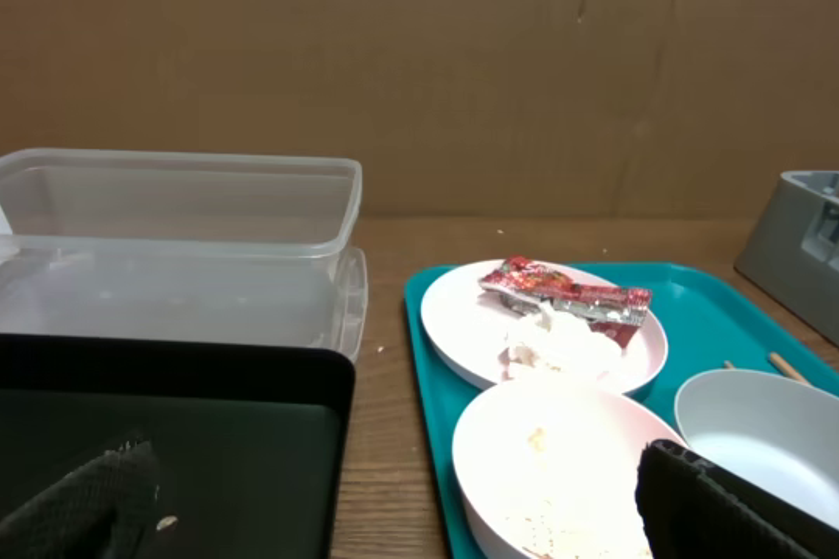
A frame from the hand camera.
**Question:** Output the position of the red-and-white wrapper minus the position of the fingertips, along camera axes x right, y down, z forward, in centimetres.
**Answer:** 16.0, -1.4, 28.0

